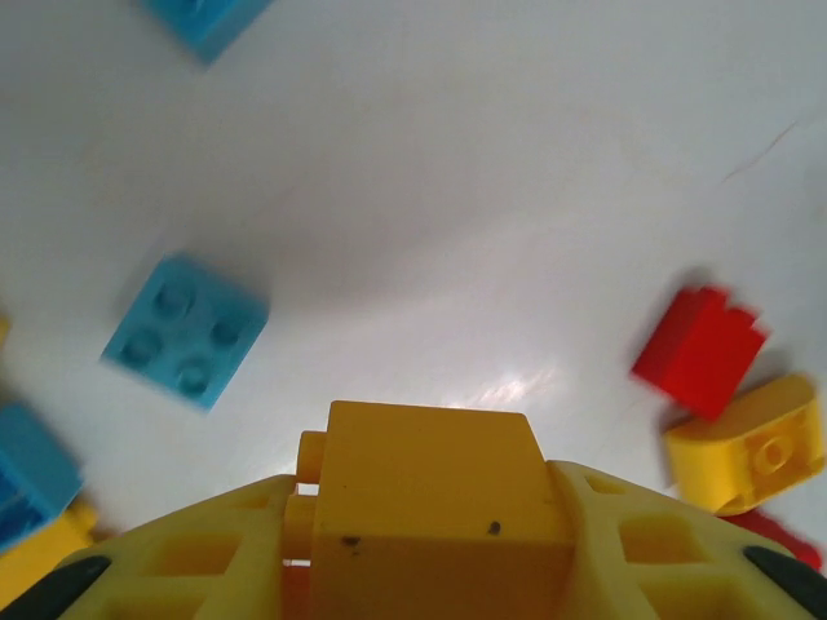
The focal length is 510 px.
The scene depth at the blue brick at (204, 25) is 122 mm.
distance from the blue brick at (204, 25) to the yellow lego at (763, 448) is roughly 225 mm
The width across the red lego at (699, 354) works out to 35 mm.
Width-wise, the blue lego at (190, 326) comes in at 31 mm.
